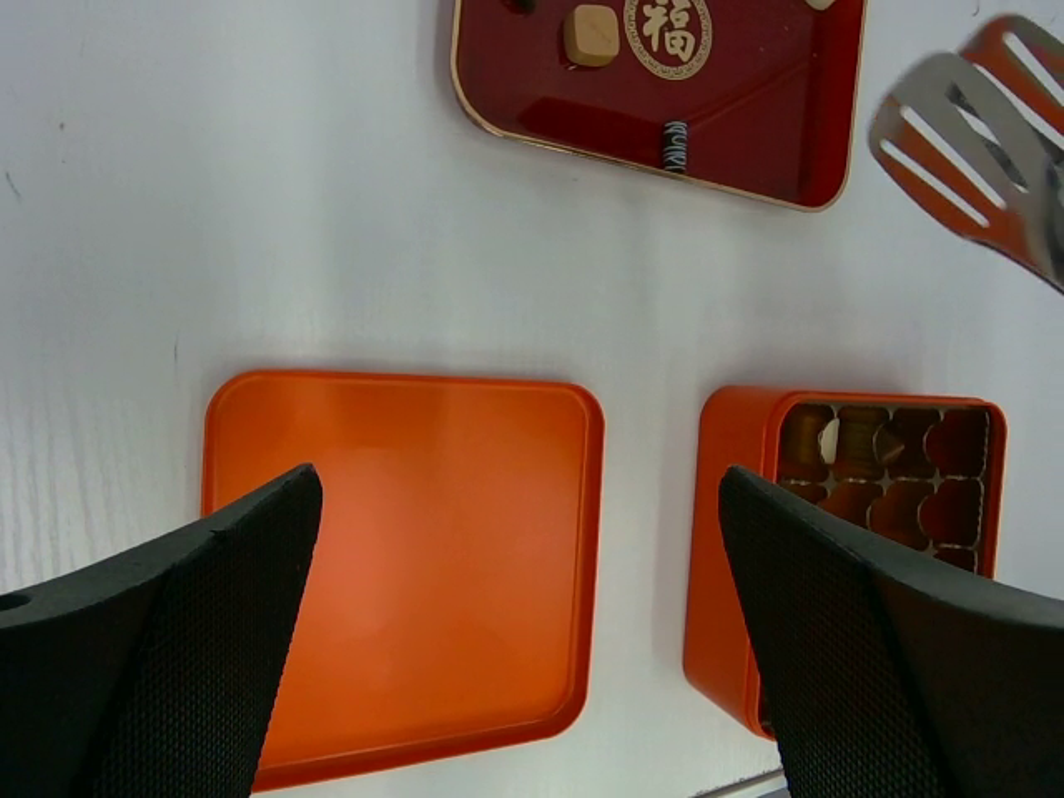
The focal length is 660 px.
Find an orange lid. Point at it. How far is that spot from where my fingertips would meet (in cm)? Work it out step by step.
Where the fingertips would meet: pixel (518, 482), depth ≈ 14.9 cm
Orange lid: pixel (441, 644), depth ≈ 32.0 cm
Forward = object depth - fingertip depth = 32.0 - 14.9 = 17.1 cm
Right of the fingertips ≈ -4.2 cm
Down from the fingertips ≈ 10.0 cm
Straight-line distance = √(forward² + right² + down²) = √(17.1² + (-4.2)² + 10.0²) = 20.2 cm
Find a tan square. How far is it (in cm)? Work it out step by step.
Location: (592, 32)
Edge pixels: (564, 36), (619, 36)
Size in the image = 619 - 564 = 55 px
Real size ≈ 2.8 cm
Distance = focal length × real size / size in the image = 660 × 2.8 / 55 = 33.6 cm
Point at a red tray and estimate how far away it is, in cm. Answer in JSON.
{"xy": [767, 108], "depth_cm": 37.3}
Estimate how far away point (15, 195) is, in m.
0.242
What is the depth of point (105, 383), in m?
0.257
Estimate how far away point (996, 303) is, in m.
0.467
